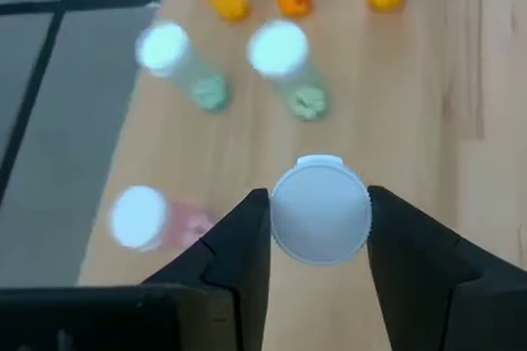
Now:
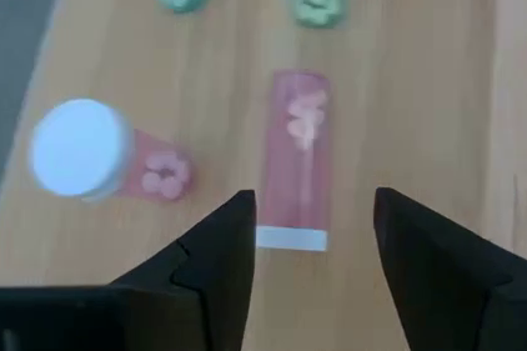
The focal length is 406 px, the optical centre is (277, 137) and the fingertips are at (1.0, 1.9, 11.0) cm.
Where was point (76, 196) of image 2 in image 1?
[137, 247]
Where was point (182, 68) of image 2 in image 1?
[212, 152]
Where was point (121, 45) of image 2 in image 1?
[171, 137]
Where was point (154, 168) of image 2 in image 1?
[190, 227]
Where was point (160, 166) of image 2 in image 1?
[195, 225]
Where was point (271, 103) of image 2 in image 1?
[275, 177]
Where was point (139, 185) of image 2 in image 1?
[180, 240]
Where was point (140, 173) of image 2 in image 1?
[180, 231]
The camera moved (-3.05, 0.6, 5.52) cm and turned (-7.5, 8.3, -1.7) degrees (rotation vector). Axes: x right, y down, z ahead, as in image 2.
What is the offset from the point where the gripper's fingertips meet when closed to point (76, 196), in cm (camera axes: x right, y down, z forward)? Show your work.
Same point in image 1: (137, 247)
Lens distortion: small
Without the rotation = (137, 247) rotated by (7.5, -8.3, 1.7) degrees = (69, 191)
Shift in x = 69 - 76 = -7 px, too small to triangulate
Estimated depth ≈ 10.3 cm
Right of the camera = (x - centre x) * depth / focal length = (76 - 277) * 10.3 / 406 = -5.1 cm
Down from the camera = (y - centre y) * depth / focal length = (196 - 137) * 10.3 / 406 = 1.5 cm
From the fingertips = (right, down, depth) - fingertips = (-5.1, 1.5, 10.3) - (1.0, 1.9, 11.0) = (-6.1, -0.4, -0.7) cm
Between the fingers? no
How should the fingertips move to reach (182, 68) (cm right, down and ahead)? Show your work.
Same point in image 1: (212, 152)
Lens distortion: small
Without the rotation = (212, 152) rotated by (7.5, -8.3, 1.7) degrees = (150, 95)
Shift in x = 150 - 182 = -32 px
Pixels from centre = 150 - 277 = -127 px
Depth = (focal length * move right - pixels from centre * move ahead) / shift = (406 * (-3.05) - (-127) * 5.52) / (-32) = (-1238.3 - (-701.04)) / (-32) = -537.26 / (-32) = 16.8 cm
Right of the camera = (x - centre x) * depth / focal length = (182 - 277) * 16.8 / 406 = -3.9 cm
Down from the camera = (y - centre y) * depth / focal length = (68 - 137) * 16.8 / 406 = -2.9 cm
From the fingertips = (right, down, depth) - fingertips = (-3.9, -2.9, 16.8) - (1.0, 1.9, 11.0) = (-4.9, -4.8, 5.8) cm
Between the fingers? no
